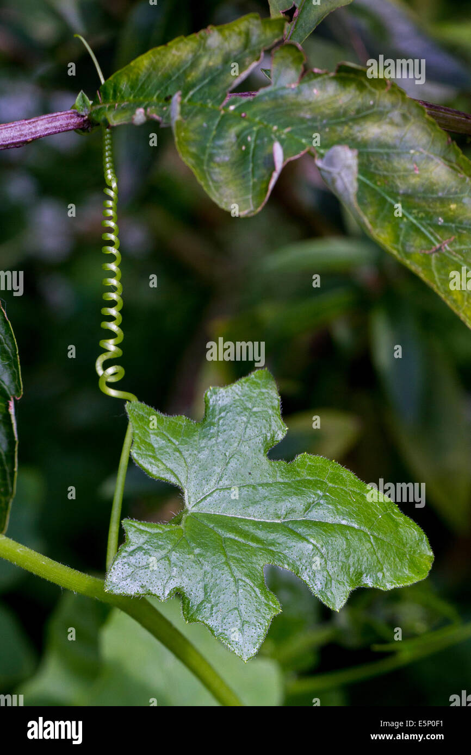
Hey, how wide's the lobed green leaf @ (255,520)? about 2.3 inches
dist the green tendril spiral @ (111,282) to the lobed green leaf @ (255,520)? about 2.2 inches
